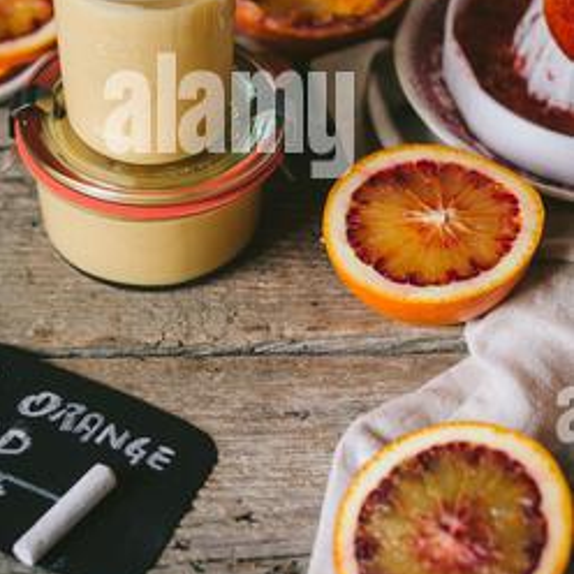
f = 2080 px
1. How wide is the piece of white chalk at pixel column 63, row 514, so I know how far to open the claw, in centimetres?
Looks like 0.9 cm.
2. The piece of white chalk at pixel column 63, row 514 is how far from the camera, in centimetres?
It's roughly 63.0 cm from the lens.
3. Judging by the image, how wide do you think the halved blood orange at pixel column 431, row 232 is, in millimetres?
Maybe 71 mm.
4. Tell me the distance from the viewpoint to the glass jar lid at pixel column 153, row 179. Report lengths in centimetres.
Maybe 68.0 cm.
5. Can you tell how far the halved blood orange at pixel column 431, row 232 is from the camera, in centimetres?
The camera is 68.7 cm from the halved blood orange at pixel column 431, row 232.
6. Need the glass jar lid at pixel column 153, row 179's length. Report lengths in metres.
around 0.087 m
